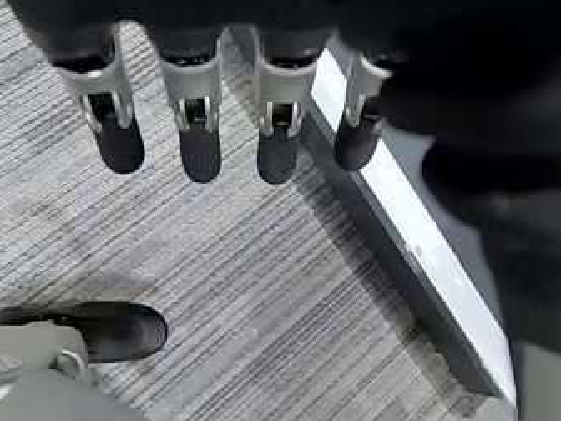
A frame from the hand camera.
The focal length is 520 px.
1. From where the camera stands, is the point at (444, 344) or the point at (70, 14) closer?
A. the point at (444, 344)
B. the point at (70, 14)
B
2. From where the camera stands, is the point at (505, 283) or the point at (361, 288) closer?
A. the point at (505, 283)
B. the point at (361, 288)
A
3. From where the camera stands, is the point at (476, 124) or the point at (271, 196) closer?
A. the point at (271, 196)
B. the point at (476, 124)
B
4. Find the real distance, not the image one, between the point at (476, 124) and the point at (261, 12).
A. 0.8 cm
B. 1.8 cm
C. 8.5 cm
D. 3.9 cm
D
5. Can you tell how far the point at (261, 12) is from the camera?
A. 16.5 cm
B. 8.8 cm
B
